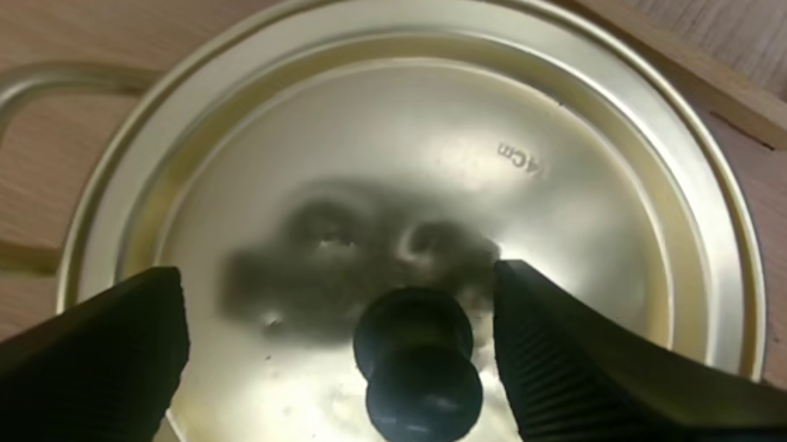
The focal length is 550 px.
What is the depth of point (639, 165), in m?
0.135
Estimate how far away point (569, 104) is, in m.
0.134
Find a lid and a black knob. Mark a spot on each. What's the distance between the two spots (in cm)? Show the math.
Lid: pixel (379, 137), depth ≈ 12.5 cm
Black knob: pixel (413, 344), depth ≈ 10.8 cm
Gap across the image ≈ 4.3 cm
Depth gap = 12.5 - 10.8 = 1.7 cm
Straight-line distance = √(gap across the image² + depth gap²) = √(4.3² + 1.7²) = 4.6 cm
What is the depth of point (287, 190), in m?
0.126
